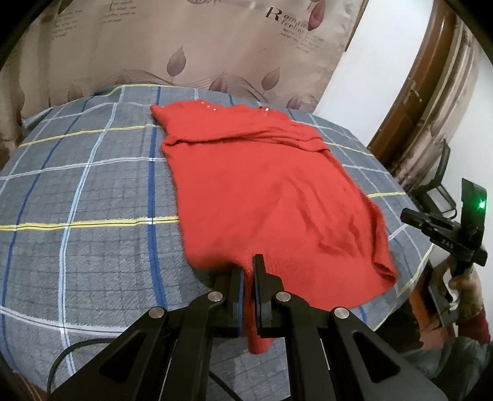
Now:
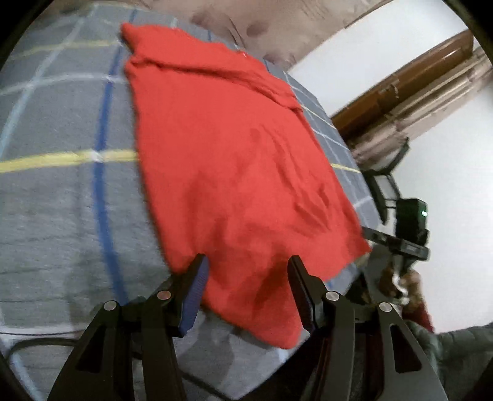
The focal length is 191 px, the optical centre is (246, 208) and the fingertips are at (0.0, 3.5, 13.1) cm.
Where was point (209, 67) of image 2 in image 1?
[232, 134]
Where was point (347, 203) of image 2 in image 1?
[383, 230]
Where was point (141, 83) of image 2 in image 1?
[175, 161]
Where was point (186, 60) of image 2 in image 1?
[211, 133]
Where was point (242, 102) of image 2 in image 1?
[266, 158]
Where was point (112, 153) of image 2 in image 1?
[159, 218]
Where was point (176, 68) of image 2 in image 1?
[203, 141]
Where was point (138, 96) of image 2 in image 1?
[174, 172]
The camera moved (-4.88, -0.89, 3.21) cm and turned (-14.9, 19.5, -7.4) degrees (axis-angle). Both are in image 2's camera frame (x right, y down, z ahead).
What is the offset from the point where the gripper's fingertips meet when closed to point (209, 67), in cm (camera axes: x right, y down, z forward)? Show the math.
Same point in image 1: (232, 134)
Lens distortion: too large to triangulate
Depth by eye ≈ 22.3 cm
Right of the camera ≈ -5.5 cm
Down from the camera ≈ -21.0 cm
From the fingertips = (right, down, depth) − fingertips = (-5.5, -21.0, 22.3) − (0.0, 3.5, 13.1) = (-5.5, -24.5, 9.2) cm
Is that point where the fingertips would close? no
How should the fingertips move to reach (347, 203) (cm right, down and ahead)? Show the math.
Same point in image 1: (383, 230)
Lens distortion: too large to triangulate
Depth by eye ≈ 30.9 cm
Right of the camera ≈ 18.2 cm
Down from the camera ≈ -1.0 cm
From the fingertips = (right, down, depth) − fingertips = (18.2, -1.0, 30.9) − (0.0, 3.5, 13.1) = (18.2, -4.5, 17.8) cm
Is that point where the fingertips would close? no
